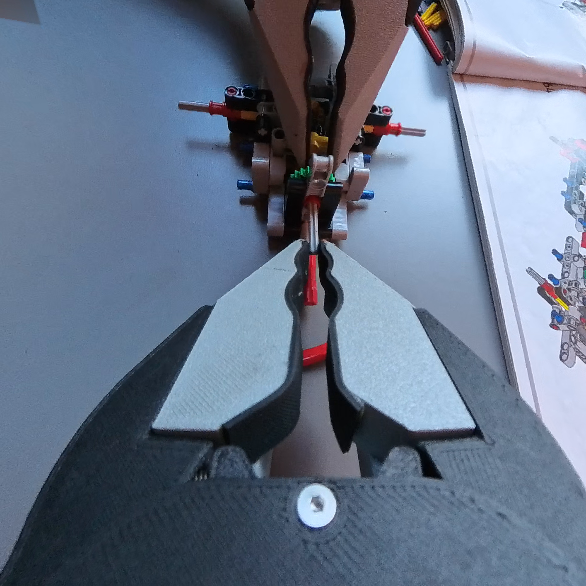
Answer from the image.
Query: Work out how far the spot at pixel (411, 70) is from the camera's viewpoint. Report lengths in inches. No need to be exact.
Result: About 8 in from the camera.
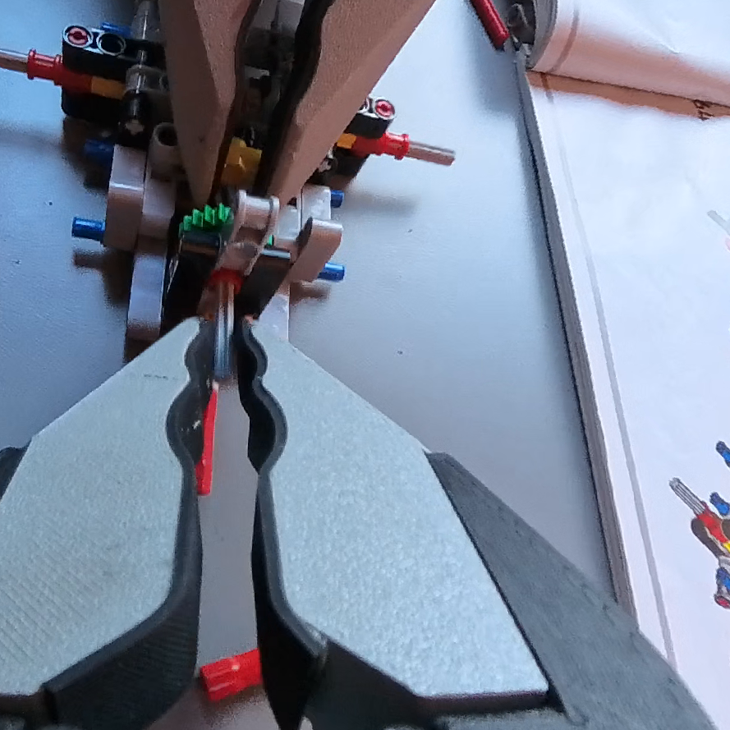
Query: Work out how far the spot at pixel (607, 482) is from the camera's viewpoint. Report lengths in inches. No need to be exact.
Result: About 8 in from the camera.
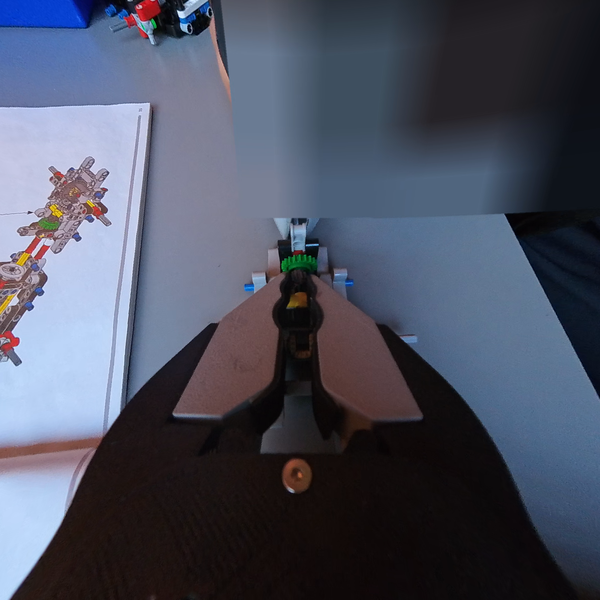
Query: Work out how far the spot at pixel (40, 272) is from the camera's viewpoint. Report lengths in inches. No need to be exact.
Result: About 6 in from the camera.
